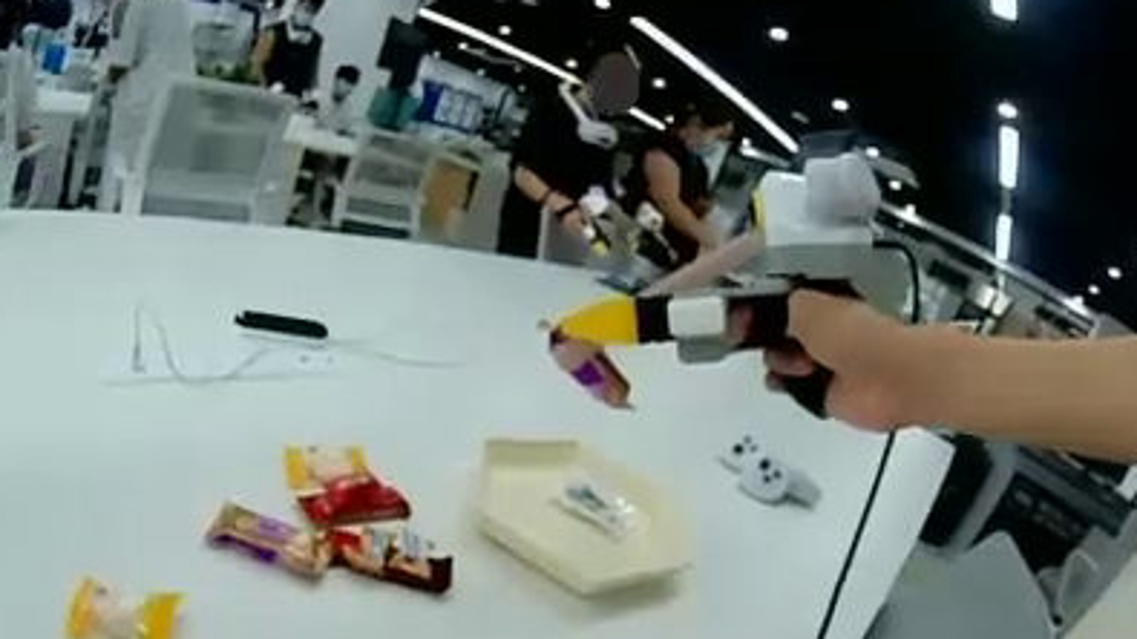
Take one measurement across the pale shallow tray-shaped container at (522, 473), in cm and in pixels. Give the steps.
True size ≈ 20.1 cm
Edges: (484, 465), (676, 572)
Apparent size = sqrt((676 - 484)^2 + (572 - 465)^2) = 220 px
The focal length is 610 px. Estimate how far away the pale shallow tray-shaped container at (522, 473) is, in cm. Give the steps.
Depth = focal length * true size / apparent size = 610 * 20.1 / 220 = 55.7 cm
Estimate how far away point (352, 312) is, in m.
0.812
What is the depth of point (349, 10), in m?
4.417
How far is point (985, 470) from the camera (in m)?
2.745
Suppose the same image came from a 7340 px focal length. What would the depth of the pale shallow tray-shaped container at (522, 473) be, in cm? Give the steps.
Depth = focal length * true size / apparent size = 7340 * 20.1 / 220 = 670.6 cm
